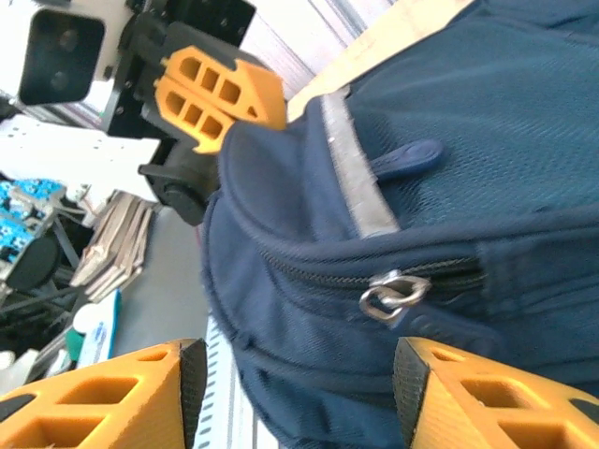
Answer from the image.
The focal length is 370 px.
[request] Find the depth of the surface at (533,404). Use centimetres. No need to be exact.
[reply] I'd say 6 cm.
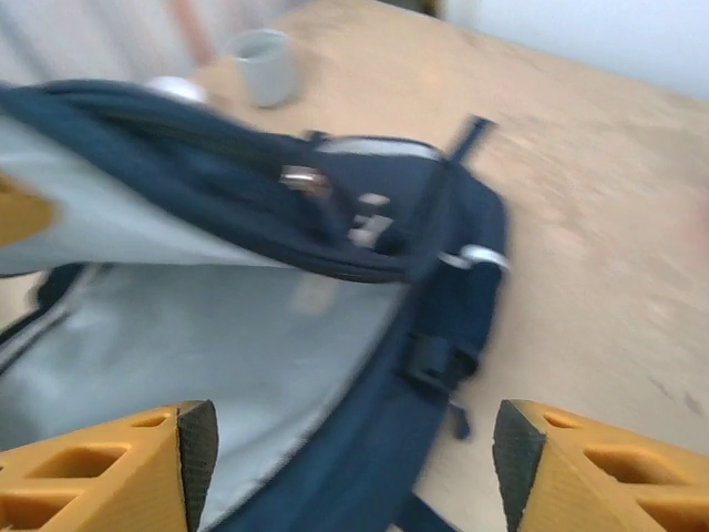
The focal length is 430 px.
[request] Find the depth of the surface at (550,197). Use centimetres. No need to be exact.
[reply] I'd say 43 cm.
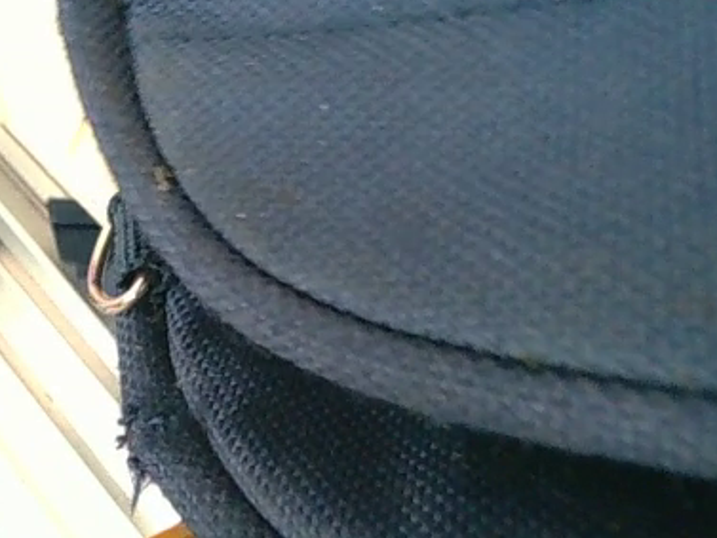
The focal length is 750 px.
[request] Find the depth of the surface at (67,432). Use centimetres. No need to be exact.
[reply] I'd say 26 cm.
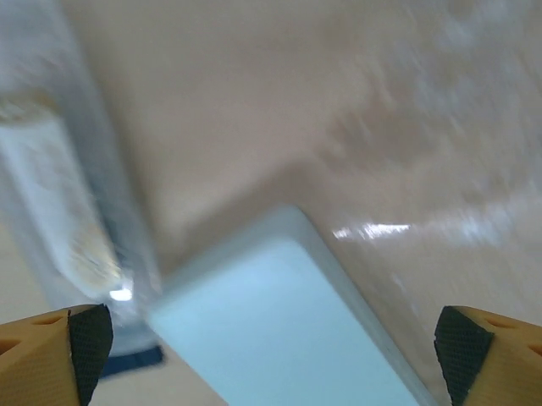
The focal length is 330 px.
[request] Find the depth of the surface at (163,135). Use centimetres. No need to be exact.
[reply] I'd say 11 cm.
